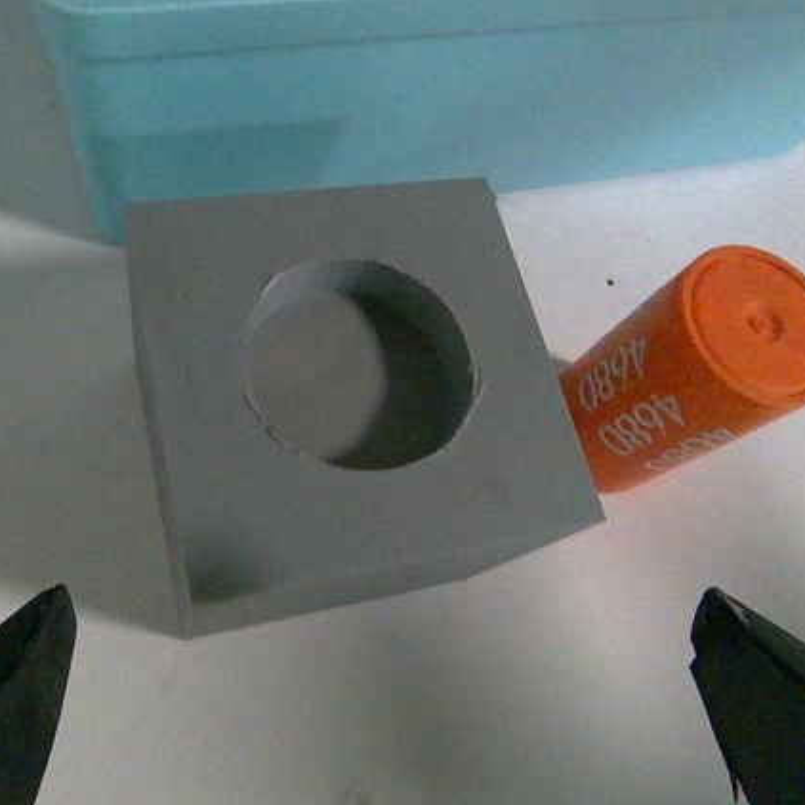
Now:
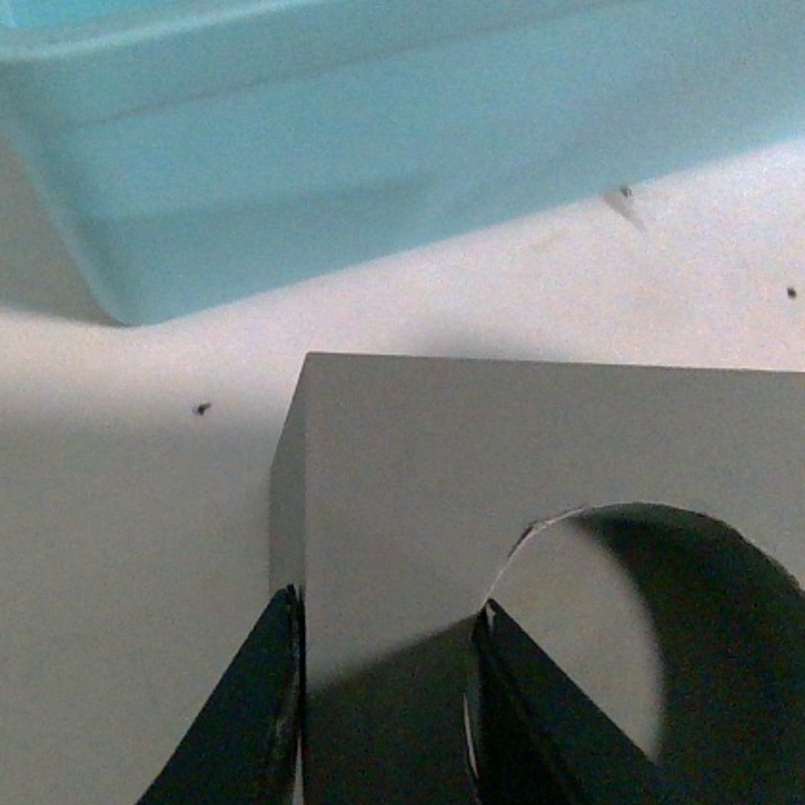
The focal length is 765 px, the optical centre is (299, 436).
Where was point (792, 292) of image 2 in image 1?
[610, 282]
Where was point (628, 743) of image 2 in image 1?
on the gripper
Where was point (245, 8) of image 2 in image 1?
[203, 2]
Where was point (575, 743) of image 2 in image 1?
on the gripper
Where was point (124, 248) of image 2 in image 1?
[119, 166]
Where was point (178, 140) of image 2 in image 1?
[160, 83]
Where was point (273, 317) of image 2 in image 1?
hidden
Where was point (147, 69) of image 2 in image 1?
[145, 31]
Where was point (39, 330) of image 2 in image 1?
[49, 241]
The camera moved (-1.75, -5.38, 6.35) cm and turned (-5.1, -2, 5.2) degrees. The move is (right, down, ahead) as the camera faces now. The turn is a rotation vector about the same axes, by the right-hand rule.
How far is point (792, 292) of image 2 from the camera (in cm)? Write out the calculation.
Same point in image 1: (610, 282)
Lens distortion: small
Without the rotation = (610, 282) rotated by (5.1, 2, -5.2) degrees = (630, 177)
Shift in x = 630 - 792 = -162 px
Pixels from centre = 630 - 299 = 331 px
Depth = (focal length · move right - pixels from centre · move ahead) / shift = (765 · (-1.75) - 331 · 6.35) / (-162) = (-1338.75 - 2101.85) / (-162) = -3440.6 / (-162) = 21.2 cm
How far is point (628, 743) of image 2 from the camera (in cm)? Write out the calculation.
Same point in image 1: it moves with the camera, so can't triangulate
Depth ≈ 7.2 cm
